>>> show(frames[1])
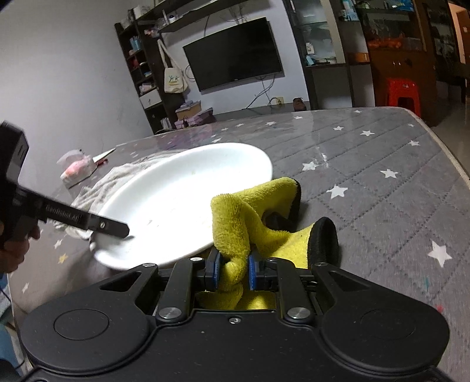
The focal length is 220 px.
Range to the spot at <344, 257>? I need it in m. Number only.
0.14
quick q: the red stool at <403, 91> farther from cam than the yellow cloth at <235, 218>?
Yes.
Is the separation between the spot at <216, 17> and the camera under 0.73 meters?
No.
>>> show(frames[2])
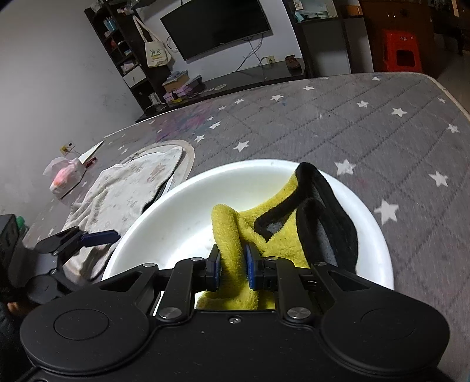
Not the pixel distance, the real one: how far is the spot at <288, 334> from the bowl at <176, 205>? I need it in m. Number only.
0.18
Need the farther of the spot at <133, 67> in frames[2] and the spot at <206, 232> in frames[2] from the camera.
spot at <133, 67> in frames[2]
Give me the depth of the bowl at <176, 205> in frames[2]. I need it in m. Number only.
0.21
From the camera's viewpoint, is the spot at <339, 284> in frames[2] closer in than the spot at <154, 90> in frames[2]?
Yes.
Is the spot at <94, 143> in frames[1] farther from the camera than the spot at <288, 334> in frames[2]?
Yes.
